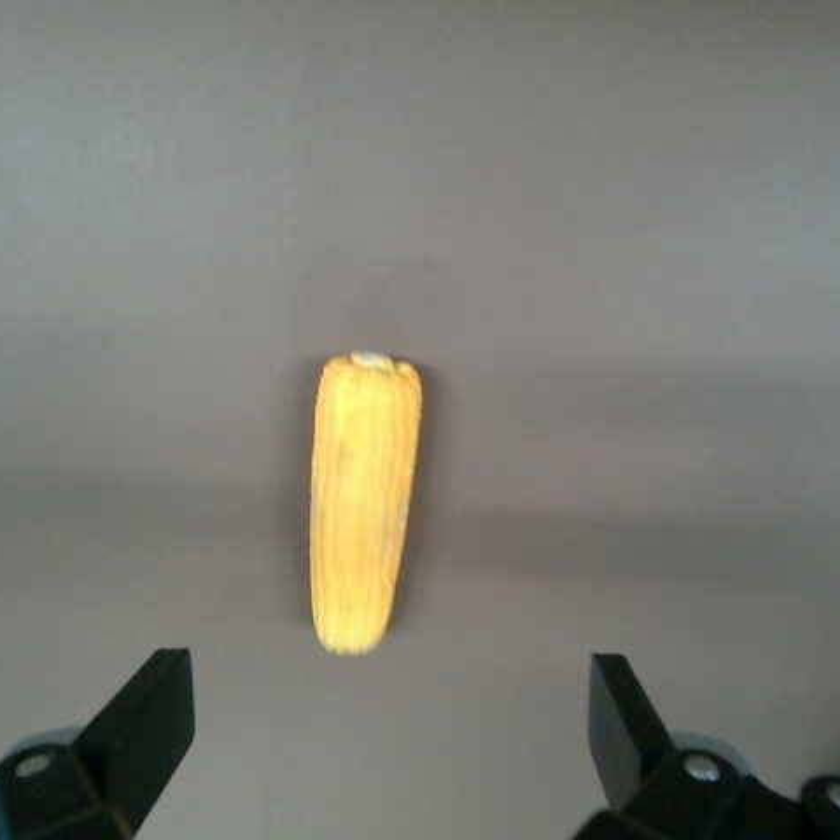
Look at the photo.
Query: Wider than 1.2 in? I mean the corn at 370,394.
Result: Yes.
